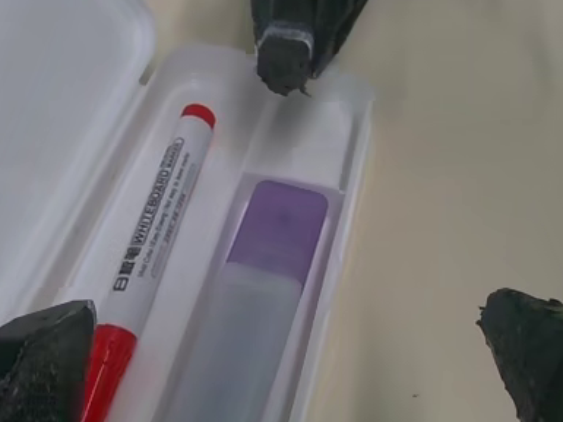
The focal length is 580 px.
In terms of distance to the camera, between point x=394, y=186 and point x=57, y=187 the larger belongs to point x=394, y=186.
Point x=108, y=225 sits 20.3 cm from the camera.
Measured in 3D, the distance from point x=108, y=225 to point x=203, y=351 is 6.1 cm.
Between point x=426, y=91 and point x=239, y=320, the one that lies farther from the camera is point x=426, y=91.
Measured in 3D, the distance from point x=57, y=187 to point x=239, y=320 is 7.5 cm.
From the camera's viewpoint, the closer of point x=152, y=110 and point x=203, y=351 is point x=203, y=351.
